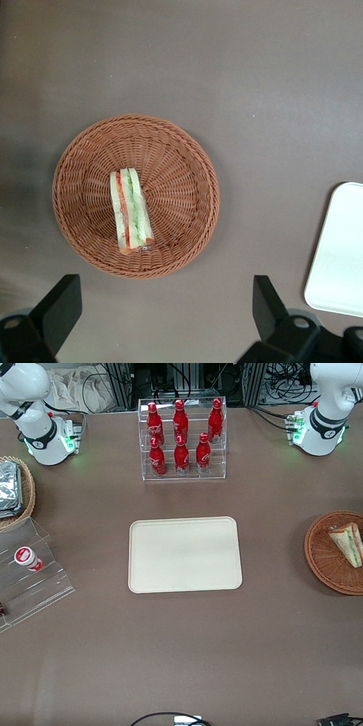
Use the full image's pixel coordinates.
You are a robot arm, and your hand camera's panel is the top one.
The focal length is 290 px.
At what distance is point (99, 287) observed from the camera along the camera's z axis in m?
0.605

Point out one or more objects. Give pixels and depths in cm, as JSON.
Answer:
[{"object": "basket", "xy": [76, 174], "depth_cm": 53.7}, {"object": "sandwich", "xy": [131, 210], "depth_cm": 48.1}]

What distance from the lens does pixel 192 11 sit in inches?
19.96

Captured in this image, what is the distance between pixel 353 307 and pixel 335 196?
0.782 feet

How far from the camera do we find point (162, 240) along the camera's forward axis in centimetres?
56.1

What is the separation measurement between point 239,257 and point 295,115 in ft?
0.953

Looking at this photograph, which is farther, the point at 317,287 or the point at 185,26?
the point at 317,287

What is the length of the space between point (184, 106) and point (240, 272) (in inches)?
13.36

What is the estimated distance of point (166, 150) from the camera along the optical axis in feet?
1.749

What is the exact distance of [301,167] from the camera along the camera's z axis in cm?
53.9

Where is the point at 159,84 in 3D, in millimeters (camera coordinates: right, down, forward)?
(-40, -175, 530)

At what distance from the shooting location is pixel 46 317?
0.114 m

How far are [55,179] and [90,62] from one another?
218 mm

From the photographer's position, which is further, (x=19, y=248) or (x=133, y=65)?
(x=19, y=248)

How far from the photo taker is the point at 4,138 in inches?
22.19

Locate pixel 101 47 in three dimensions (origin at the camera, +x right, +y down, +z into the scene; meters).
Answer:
(-0.141, -0.237, 0.526)

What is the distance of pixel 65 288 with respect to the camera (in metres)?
0.131

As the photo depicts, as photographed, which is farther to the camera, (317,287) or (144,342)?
(144,342)
